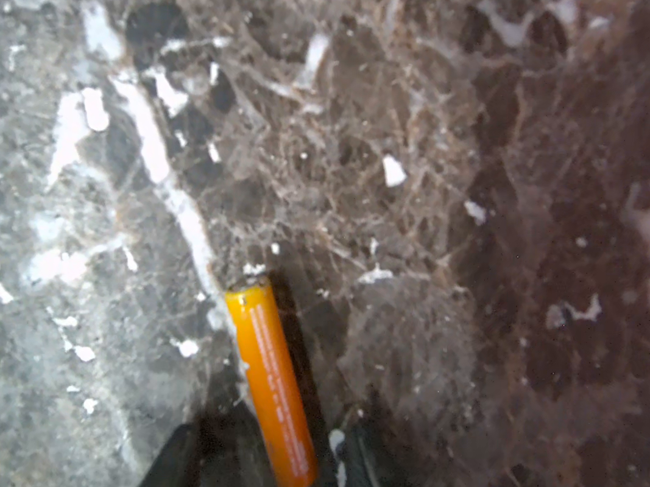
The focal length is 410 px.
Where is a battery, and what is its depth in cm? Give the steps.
Position in the image: (264, 350)
Edges: (250, 392), (295, 380)
Size in pixels = √((295 - 250)² + (392 - 380)²) = 47 px
Physical size ≈ 1.0 cm
Depth = focal length × physical size / size in pixels = 410 × 1.0 / 47 = 8.7 cm
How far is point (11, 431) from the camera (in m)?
0.10
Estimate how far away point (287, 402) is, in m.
0.09
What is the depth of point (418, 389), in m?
0.10
